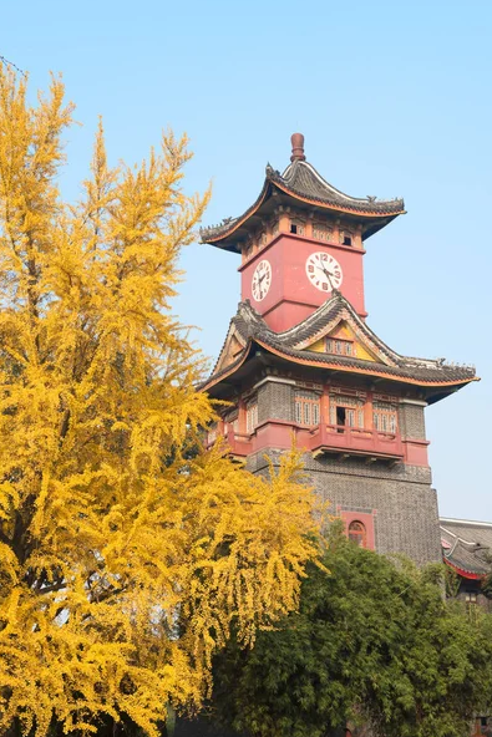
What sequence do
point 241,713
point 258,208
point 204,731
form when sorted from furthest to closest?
point 258,208, point 204,731, point 241,713

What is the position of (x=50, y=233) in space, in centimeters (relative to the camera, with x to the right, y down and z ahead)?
(-239, -165, 1015)

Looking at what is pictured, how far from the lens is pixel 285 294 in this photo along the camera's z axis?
28.3 meters

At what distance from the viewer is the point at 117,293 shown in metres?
10.0

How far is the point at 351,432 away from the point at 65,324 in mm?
15902

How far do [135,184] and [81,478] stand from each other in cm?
389

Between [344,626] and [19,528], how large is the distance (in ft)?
27.1

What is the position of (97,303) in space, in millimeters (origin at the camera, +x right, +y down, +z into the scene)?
(-1708, -754, 9573)

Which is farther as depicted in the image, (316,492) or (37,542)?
(316,492)

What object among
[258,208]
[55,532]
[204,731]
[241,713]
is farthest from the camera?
[258,208]

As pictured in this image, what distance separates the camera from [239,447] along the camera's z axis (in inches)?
996

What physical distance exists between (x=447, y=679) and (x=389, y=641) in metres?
1.48

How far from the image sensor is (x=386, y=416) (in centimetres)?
2624

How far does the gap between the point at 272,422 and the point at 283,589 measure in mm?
14238

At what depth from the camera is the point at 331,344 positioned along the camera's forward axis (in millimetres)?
26296

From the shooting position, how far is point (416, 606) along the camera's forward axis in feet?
57.4

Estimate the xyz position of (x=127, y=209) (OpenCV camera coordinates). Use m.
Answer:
(-1.48, -1.98, 10.37)

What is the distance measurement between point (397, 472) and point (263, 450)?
4.42 metres

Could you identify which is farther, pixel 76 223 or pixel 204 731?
pixel 204 731

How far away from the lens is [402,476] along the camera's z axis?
83.2 ft

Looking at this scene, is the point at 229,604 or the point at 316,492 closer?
the point at 229,604

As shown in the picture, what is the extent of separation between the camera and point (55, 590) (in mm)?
9326

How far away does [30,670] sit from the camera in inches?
318
